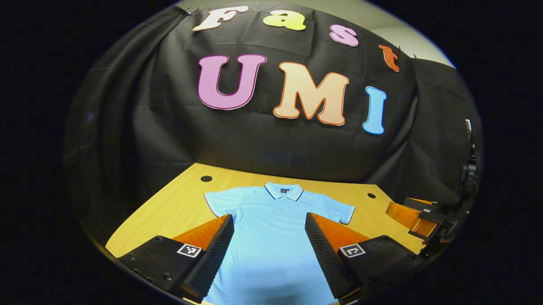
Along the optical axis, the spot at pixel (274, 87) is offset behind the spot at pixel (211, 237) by 46 cm.
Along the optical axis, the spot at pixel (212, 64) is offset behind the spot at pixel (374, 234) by 20 cm.
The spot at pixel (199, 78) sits 52 cm from the camera.
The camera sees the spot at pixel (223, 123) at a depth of 60 cm.
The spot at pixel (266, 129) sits 62 cm from the camera.
